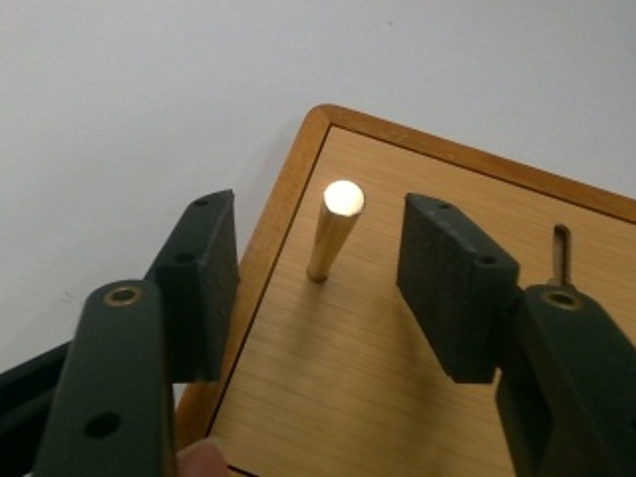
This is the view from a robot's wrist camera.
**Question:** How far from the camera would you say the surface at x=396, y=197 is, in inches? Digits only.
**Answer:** 5.1

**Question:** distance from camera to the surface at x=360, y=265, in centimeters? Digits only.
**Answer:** 11.8

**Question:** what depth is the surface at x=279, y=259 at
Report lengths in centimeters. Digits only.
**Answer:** 11.6

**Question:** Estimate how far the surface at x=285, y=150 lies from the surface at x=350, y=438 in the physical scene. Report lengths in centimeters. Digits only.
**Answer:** 10.1

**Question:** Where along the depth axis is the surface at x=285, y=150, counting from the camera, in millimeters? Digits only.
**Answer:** 160

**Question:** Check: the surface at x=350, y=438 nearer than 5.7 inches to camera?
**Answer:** Yep.

